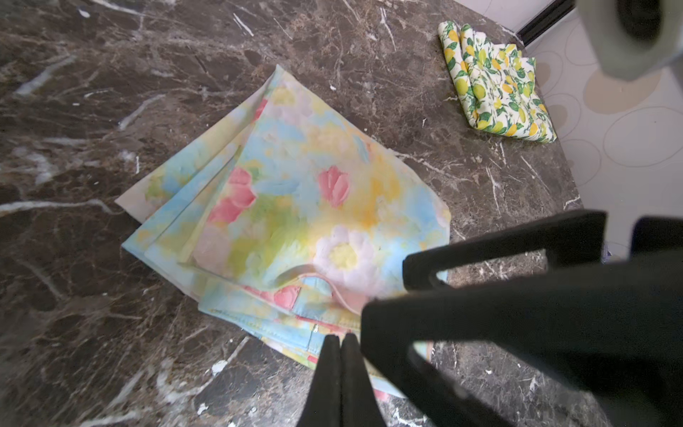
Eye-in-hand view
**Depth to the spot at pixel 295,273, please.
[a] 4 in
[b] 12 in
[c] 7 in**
[c] 7 in

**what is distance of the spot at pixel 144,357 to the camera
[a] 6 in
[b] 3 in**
[a] 6 in

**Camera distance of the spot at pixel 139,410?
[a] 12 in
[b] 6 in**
[b] 6 in

